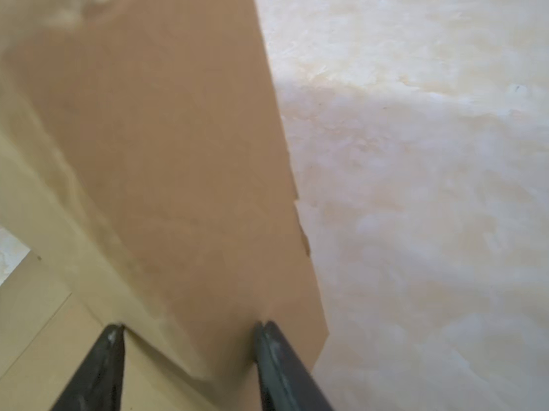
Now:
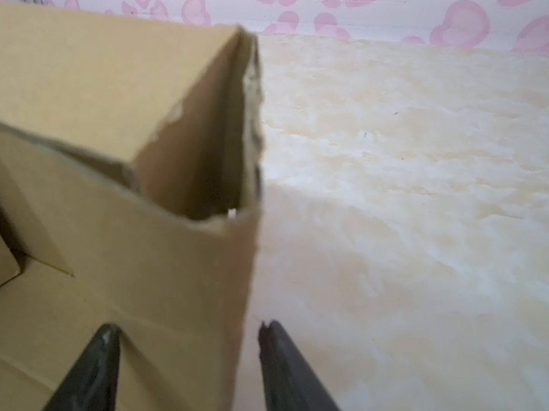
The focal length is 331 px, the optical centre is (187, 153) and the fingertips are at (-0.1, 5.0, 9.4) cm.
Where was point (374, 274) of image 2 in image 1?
[501, 233]
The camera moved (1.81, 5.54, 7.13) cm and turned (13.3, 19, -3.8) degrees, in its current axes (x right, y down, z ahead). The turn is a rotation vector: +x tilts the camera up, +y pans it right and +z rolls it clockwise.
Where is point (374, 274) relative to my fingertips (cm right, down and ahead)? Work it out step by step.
Same point in image 1: (501, 233)
Lens distortion: small
With the camera's turn undone = (501, 233) rotated by (-13.3, -19, 3.8) degrees = (346, 309)
Shift in y = 309 − 274 = 35 px
Pixels from centre = 309 − 153 = 156 px
Depth = (focal length × move down − pixels from centre × move ahead) / shift = (331 × 5.54 − 156 × 7.13) / 35 = (1833.74 − 1112.28) / 35 = 721.46 / 35 = 20.6 cm
Right of the camera ≈ 11.6 cm
Down from the camera ≈ 7.1 cm
From the fingertips = (right, down, depth) − fingertips = (11.6, 7.1, 20.6) − (-0.1, 5.0, 9.4) = (11.7, 2.1, 11.2) cm
Between the fingers? no
